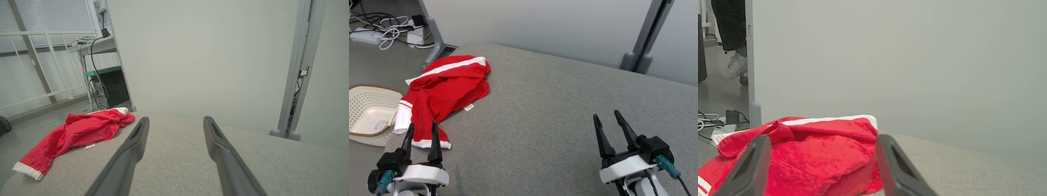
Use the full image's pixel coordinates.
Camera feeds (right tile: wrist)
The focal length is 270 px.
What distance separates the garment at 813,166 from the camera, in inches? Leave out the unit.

11.2

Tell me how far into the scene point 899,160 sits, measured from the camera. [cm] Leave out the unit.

9.1

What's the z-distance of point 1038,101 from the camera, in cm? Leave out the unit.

71.7

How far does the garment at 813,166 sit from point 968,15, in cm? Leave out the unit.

56.1

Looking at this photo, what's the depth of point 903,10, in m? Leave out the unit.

0.702

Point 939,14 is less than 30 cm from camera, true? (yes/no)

No.

